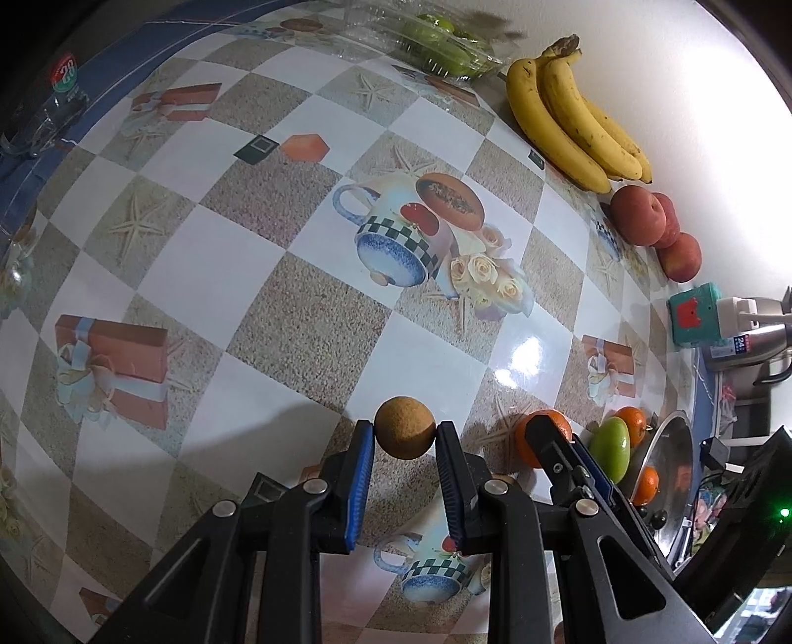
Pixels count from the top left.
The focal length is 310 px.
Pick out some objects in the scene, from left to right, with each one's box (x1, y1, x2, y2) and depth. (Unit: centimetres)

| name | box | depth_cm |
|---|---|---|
| yellow banana bunch | [506, 41, 611, 194] | 20.2 |
| red peach | [610, 185, 666, 246] | 23.0 |
| orange fruit | [615, 406, 647, 448] | 19.1 |

